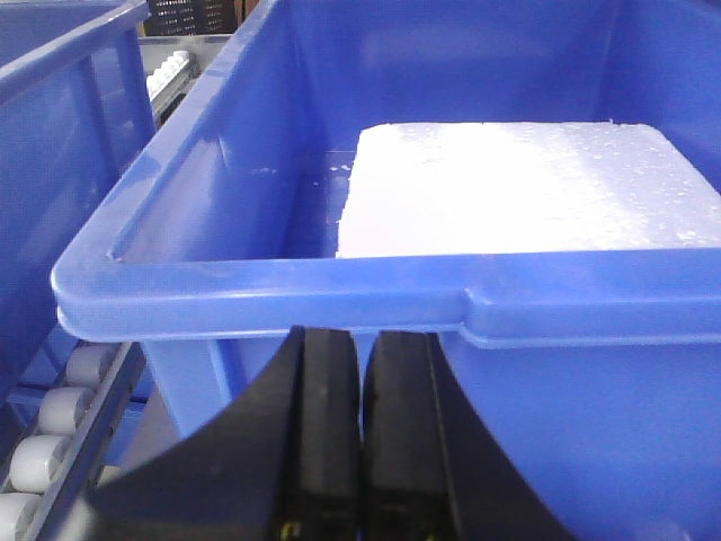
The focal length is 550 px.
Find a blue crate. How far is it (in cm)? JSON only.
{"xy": [76, 117], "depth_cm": 40.1}
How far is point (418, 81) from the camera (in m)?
0.568
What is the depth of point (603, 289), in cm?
13.4
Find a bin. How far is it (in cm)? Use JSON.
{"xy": [637, 383], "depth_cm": 16.5}
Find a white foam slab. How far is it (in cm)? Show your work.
Location: (471, 186)
Edges: (350, 191), (705, 180)
Size in pixels = sqrt((705 - 350)**2 + (191 - 180)**2) = 355 px
Actual size ~ 23.8 cm
Distance from the camera = focal length * actual size / size in pixels = 550 * 23.8 / 355 = 36.9 cm
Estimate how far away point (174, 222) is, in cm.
20.4
